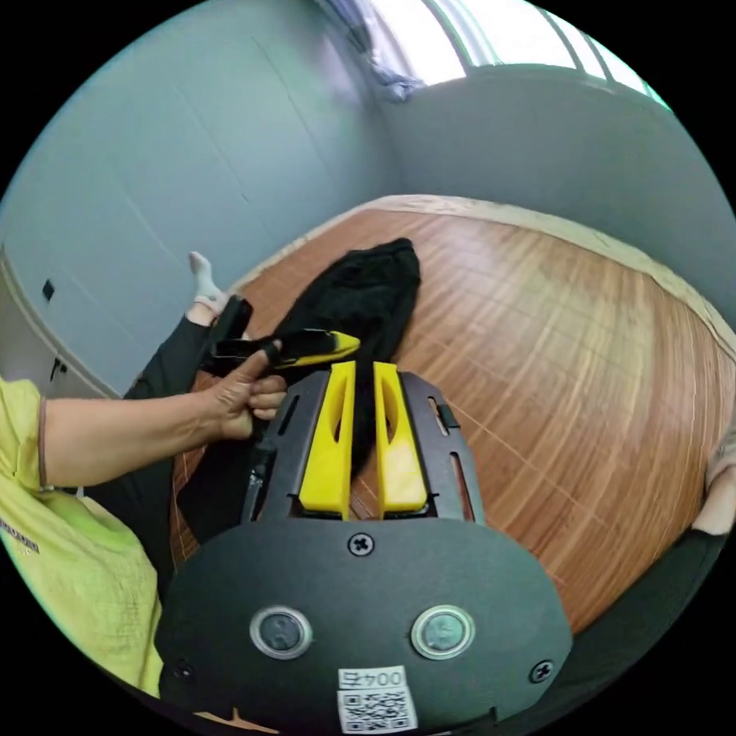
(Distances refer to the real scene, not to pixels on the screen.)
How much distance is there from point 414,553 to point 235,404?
0.779ft

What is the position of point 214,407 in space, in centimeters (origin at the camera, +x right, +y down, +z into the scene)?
(-16.8, 4.3, 21.0)

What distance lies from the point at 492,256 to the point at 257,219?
1191 mm

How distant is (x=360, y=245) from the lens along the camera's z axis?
1.694ft

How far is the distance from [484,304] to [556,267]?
0.174 metres

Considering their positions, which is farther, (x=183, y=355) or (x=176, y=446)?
(x=183, y=355)

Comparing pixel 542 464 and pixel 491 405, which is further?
pixel 491 405

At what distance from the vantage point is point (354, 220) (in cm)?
65.7

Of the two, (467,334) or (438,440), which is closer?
(438,440)

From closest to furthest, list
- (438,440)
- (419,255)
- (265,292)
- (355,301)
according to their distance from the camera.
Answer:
1. (438,440)
2. (355,301)
3. (419,255)
4. (265,292)

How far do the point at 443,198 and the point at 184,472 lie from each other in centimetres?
95.7

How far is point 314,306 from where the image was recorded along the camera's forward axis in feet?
1.170

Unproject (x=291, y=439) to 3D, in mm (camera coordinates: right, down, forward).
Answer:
(-28, 26, 75)

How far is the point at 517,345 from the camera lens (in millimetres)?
223

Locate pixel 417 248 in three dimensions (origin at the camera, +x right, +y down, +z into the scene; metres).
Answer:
(0.102, -0.247, 0.420)

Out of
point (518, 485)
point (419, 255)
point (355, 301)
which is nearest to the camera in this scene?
point (518, 485)

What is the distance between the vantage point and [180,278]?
2.874ft

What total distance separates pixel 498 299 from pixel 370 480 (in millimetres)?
279

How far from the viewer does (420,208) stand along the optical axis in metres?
0.570

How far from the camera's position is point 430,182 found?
107.8 cm

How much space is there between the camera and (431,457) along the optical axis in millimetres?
70

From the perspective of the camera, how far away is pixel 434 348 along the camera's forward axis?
0.260 metres

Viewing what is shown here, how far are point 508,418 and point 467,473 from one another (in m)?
0.155
